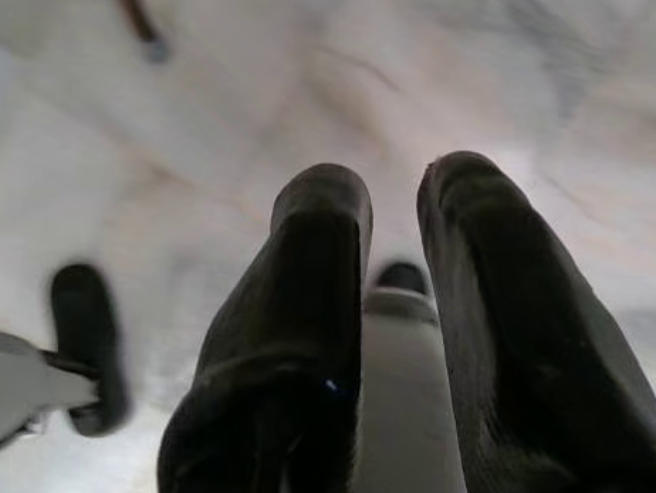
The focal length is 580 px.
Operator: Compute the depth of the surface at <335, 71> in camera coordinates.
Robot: Approximately 652 mm.
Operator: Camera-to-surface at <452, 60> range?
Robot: 633 mm from the camera.
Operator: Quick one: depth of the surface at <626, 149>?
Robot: I'd estimate 615 mm.
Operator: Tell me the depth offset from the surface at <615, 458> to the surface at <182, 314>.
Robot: by 604 mm
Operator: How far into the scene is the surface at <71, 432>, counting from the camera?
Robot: 725 mm from the camera.
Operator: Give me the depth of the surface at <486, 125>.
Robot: Looks like 635 mm.
